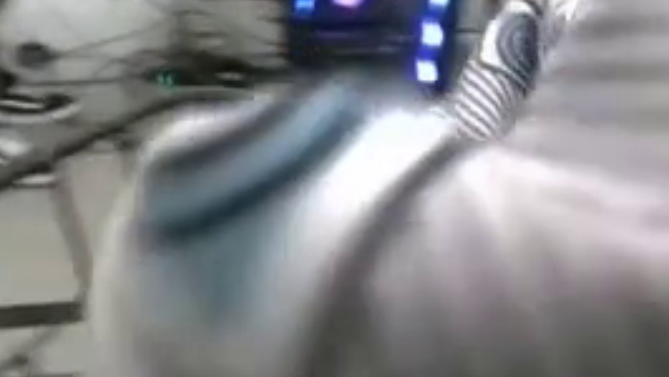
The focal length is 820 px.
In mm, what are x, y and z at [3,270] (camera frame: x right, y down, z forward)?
(-734, 191, 1954)

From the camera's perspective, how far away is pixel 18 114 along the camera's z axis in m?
2.447

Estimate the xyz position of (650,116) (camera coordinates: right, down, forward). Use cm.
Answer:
(2.6, -0.6, 6.4)

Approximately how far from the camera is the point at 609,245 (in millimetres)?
57

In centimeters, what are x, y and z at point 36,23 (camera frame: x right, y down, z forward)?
(-92.9, -51.3, 283.4)

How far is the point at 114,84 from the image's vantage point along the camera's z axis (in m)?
2.635

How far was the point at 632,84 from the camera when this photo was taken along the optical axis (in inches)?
2.58

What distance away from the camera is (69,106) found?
98.76 inches

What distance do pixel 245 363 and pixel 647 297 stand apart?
0.030 metres

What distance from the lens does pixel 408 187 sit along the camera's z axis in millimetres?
62

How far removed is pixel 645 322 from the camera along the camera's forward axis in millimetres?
56

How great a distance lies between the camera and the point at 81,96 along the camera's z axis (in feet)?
8.388

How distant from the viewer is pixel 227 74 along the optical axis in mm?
2686
